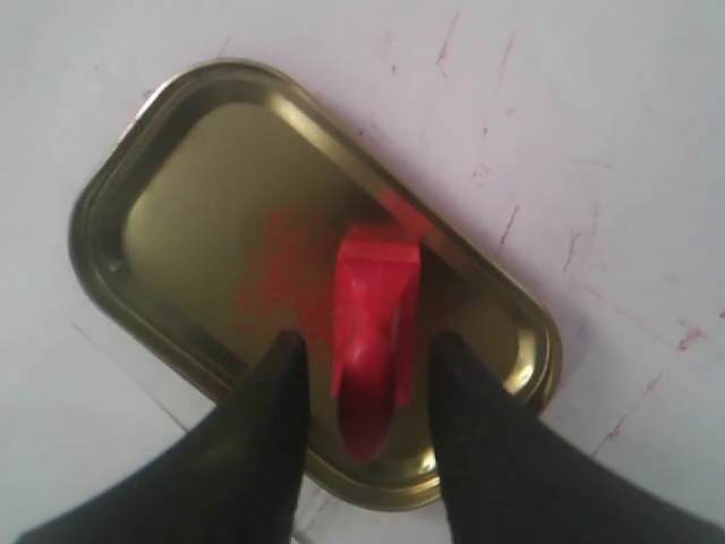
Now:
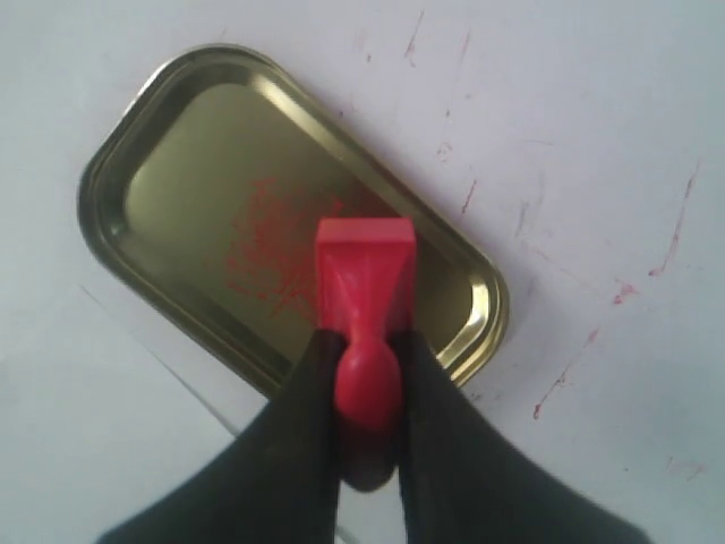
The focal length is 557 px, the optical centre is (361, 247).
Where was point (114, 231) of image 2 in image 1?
[112, 268]
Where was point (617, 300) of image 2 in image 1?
[682, 346]
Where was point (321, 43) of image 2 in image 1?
[340, 56]
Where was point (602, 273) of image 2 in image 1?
[664, 313]
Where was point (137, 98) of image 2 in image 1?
[135, 120]
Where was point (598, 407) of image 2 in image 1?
[659, 465]
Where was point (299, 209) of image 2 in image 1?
[316, 241]
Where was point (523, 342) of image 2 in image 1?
[573, 391]
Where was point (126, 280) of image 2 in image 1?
[123, 321]
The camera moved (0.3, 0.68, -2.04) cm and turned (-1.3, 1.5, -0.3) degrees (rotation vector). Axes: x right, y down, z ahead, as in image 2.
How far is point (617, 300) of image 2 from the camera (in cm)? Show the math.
In image 1: (682, 346)
Lens distortion: small
Without the rotation = (682, 346) rotated by (1.3, -1.5, 0.3) degrees = (661, 333)
Disparity in x = 661 - 617 = 44 px
Pixels from centre = 661 - 361 = 300 px
Depth = (focal length * move right - pixels from centre * move ahead) / disparity = (557 * 0.3 - 300 * (-2.04)) / 44 = (167.1 - (-612)) / 44 = 779.1 / 44 = 17.7 cm
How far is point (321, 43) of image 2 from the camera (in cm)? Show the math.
In image 1: (340, 56)
Lens distortion: small
Without the rotation = (340, 56) rotated by (1.3, -1.5, 0.3) degrees = (326, 41)
Disparity in x = 326 - 321 = 5 px, too small to triangulate
Depth by eye ≈ 16.7 cm
